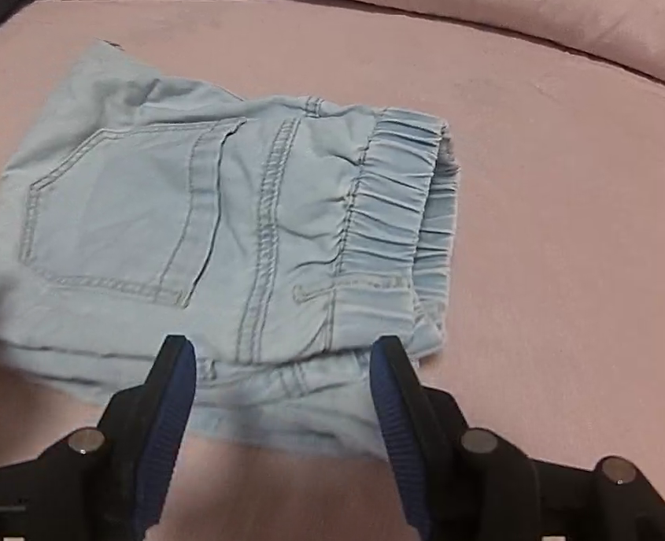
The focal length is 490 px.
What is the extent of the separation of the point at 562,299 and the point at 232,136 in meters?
0.176

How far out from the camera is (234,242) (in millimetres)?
199

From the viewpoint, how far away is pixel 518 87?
30.5cm

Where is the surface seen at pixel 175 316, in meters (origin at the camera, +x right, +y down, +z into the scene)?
(-0.064, 0.020, 0.187)

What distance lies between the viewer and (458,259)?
0.747ft

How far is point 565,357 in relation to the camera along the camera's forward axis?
0.648 feet

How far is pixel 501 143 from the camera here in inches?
10.72

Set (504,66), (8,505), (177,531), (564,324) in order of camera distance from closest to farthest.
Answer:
(8,505) < (177,531) < (564,324) < (504,66)

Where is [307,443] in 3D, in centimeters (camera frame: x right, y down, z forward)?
(-0.9, 6.9, 17.9)

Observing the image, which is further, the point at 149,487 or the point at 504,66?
the point at 504,66

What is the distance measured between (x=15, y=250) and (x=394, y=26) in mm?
322

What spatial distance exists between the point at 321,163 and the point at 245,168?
0.113ft

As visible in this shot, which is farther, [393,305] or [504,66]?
[504,66]

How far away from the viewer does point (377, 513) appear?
0.547 feet

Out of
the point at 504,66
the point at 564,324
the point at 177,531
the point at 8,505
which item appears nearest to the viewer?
the point at 8,505

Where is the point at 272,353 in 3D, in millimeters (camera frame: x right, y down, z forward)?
(-22, 30, 172)

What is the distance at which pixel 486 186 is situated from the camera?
254 millimetres

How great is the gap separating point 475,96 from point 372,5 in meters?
0.148

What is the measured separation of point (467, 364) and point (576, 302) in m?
0.067

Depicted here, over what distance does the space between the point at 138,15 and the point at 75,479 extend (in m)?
0.444

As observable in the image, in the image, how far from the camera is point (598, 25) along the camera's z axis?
310 mm

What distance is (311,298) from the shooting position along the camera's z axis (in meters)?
0.181
